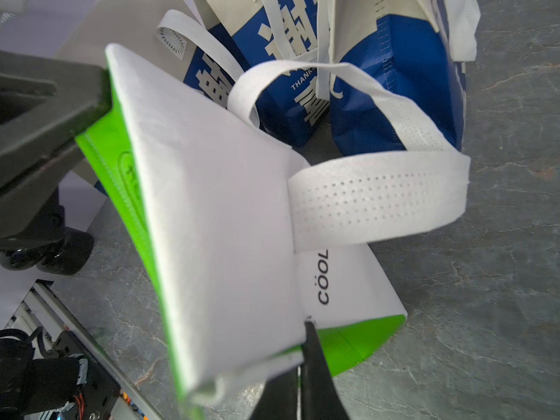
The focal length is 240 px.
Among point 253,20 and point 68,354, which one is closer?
point 253,20

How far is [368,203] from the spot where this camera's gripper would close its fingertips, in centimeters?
5.8

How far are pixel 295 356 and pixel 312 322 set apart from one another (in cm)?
1.9

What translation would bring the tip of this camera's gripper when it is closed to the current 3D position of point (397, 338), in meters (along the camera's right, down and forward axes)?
(0.115, 0.076, 0.143)

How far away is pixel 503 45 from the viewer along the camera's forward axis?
30.8 centimetres

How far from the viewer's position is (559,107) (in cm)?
24.9

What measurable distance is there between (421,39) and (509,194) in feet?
0.66

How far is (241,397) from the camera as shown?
0.28m

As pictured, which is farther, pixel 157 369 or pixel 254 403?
pixel 157 369

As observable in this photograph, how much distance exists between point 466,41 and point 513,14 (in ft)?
0.92

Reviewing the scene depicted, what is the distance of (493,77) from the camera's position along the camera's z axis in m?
0.30

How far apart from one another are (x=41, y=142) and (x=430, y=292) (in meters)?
0.30

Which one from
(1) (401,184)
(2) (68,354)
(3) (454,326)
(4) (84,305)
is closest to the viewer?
(1) (401,184)

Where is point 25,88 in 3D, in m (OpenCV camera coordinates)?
(-0.088, -0.040, 0.088)

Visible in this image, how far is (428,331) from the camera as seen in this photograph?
9.03 inches

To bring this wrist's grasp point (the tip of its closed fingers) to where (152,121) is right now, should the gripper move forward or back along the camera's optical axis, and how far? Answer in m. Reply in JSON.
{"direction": "back", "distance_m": 0.024}

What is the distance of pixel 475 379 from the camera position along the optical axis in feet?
0.66

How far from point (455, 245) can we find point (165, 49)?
349 millimetres

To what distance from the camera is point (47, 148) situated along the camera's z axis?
3.47 inches

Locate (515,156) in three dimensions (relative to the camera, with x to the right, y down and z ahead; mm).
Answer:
(272, -57, 251)

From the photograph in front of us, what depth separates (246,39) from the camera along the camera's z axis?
0.26 metres

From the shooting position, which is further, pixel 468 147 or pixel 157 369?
pixel 157 369

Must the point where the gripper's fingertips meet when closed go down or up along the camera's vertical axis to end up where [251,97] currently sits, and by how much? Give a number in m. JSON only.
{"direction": "up", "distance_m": 0.095}

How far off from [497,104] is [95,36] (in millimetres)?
431

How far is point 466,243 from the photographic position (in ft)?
0.80

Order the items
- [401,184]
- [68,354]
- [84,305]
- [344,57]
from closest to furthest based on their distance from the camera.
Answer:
[401,184] → [344,57] → [68,354] → [84,305]

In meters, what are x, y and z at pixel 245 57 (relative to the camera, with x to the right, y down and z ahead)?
(-0.038, -0.163, 0.269)
